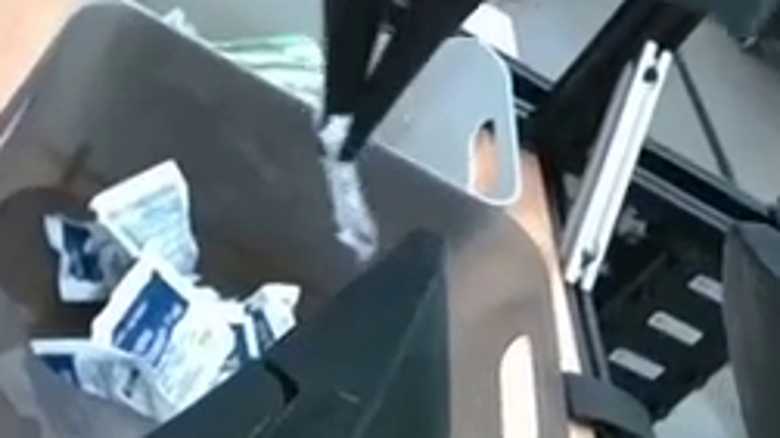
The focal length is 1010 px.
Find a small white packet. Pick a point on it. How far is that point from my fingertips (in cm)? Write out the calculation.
Where the fingertips would meet: pixel (580, 260), depth ≈ 11.0 cm
Small white packet: pixel (144, 203), depth ≈ 33.5 cm
Ahead = object depth − fingertip depth = 33.5 − 11.0 = 22.5 cm
Right of the fingertips ≈ -12.4 cm
Down from the fingertips ≈ 2.0 cm
Distance = √(ahead² + right² + down²) = √(22.5² + (-12.4)² + 2.0²) = 25.8 cm
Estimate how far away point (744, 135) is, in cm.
352.4
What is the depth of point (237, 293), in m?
0.40
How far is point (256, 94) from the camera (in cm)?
36.7
